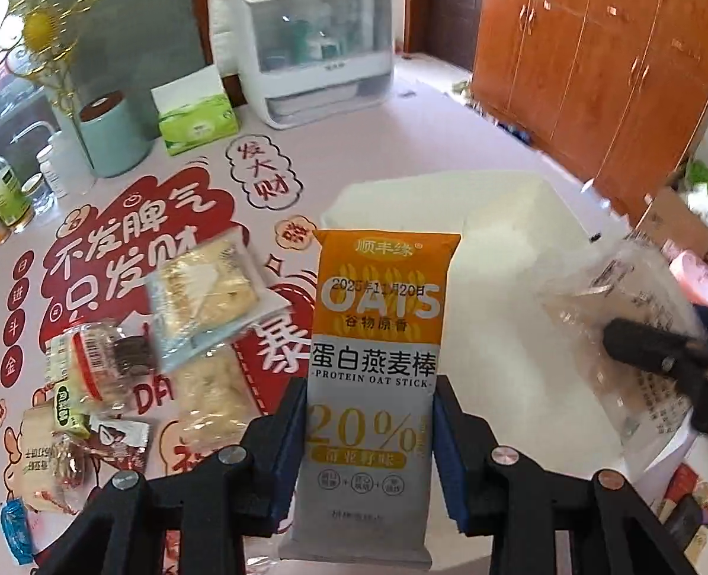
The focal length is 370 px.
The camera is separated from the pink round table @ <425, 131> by 0.552 metres.
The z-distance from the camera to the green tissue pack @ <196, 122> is 0.519 metres.
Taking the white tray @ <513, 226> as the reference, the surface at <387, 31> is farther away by 0.099 metres.
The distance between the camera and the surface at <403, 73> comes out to 2.446 metres.
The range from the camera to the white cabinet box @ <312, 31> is 0.456 metres.
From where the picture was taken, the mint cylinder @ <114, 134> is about 0.473 metres away.
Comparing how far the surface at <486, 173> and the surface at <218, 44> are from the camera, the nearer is the surface at <486, 173>.
